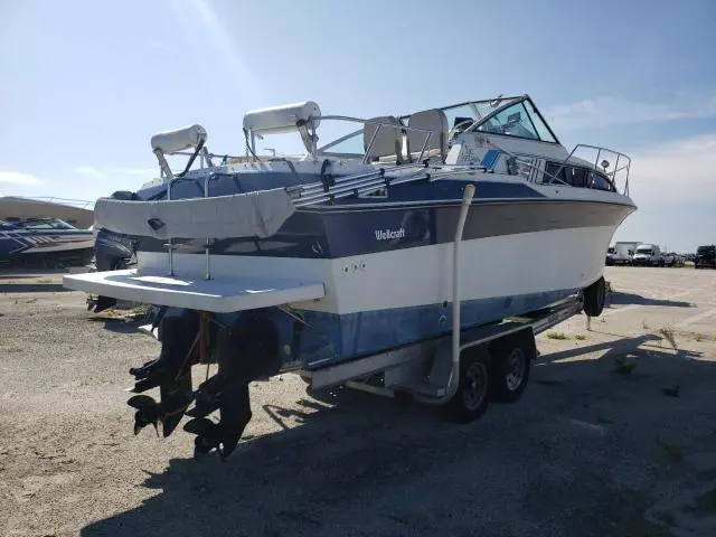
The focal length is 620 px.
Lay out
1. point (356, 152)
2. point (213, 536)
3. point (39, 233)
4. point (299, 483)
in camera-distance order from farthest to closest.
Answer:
point (39, 233)
point (356, 152)
point (299, 483)
point (213, 536)

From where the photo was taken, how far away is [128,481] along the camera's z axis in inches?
164

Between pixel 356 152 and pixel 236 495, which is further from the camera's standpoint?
pixel 356 152

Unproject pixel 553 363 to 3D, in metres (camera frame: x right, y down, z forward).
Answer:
(2.47, 1.20, 7.85)

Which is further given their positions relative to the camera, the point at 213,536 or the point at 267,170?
the point at 267,170

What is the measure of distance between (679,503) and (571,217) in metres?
3.61

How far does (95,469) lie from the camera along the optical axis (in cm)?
436

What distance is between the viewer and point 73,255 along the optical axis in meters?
20.6

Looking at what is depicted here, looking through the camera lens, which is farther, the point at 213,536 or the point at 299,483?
the point at 299,483

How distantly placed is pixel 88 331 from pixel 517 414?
6.83m

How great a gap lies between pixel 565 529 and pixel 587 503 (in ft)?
1.33

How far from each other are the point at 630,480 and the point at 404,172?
2716 mm

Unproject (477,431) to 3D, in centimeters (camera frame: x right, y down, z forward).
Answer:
(102, 139, 529)

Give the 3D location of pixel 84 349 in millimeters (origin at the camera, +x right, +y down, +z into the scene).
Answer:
(-3647, 1081, 8273)

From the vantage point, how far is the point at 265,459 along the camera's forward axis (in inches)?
182

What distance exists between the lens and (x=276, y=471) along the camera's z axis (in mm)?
4391

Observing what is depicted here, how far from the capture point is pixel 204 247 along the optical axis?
4.92 metres

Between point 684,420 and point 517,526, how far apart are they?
9.09 feet

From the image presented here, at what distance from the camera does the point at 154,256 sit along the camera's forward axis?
5500 millimetres

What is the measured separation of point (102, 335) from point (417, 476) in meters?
6.55

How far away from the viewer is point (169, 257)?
516 cm

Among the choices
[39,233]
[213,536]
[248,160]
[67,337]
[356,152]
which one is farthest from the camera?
[39,233]

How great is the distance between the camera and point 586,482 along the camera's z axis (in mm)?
4191
